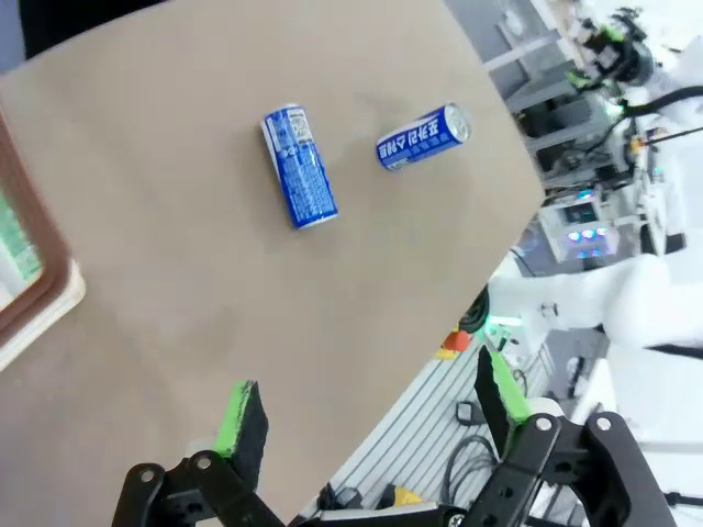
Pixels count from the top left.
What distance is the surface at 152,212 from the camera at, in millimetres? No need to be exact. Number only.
364

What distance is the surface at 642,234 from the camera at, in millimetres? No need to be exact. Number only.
2036

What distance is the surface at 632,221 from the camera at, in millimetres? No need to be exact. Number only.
2072

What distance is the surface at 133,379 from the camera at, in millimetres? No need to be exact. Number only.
339

